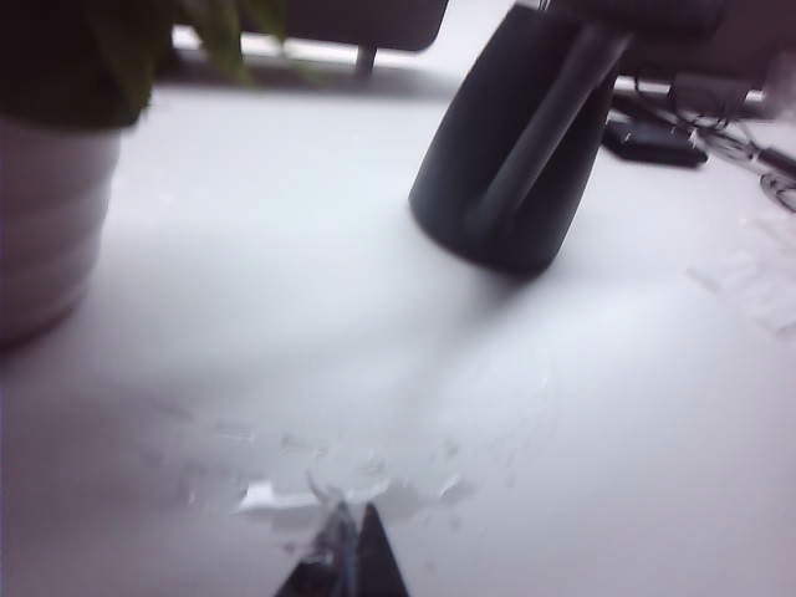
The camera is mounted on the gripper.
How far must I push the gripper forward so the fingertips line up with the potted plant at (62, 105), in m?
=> I'd say 0.099m.
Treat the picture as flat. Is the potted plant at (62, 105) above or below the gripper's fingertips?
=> In the picture, the potted plant at (62, 105) is above the gripper's fingertips.
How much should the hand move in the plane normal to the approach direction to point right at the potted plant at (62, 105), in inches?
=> Shift 3.5in left and 2.0in up.
